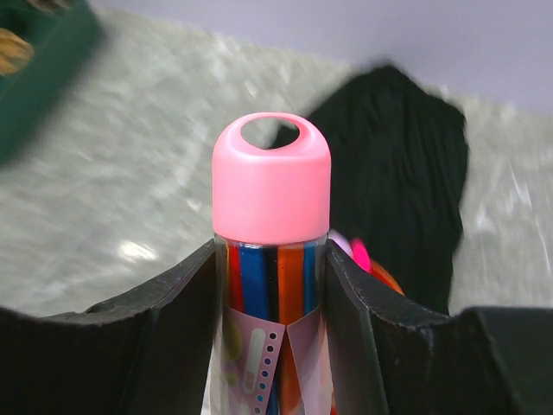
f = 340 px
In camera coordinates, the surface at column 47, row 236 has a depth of 43.1 centimeters.
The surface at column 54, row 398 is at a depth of 4.7 centimeters.
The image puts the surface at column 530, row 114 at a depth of 47.9 centimeters.
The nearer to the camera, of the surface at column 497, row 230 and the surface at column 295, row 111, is the surface at column 497, row 230.
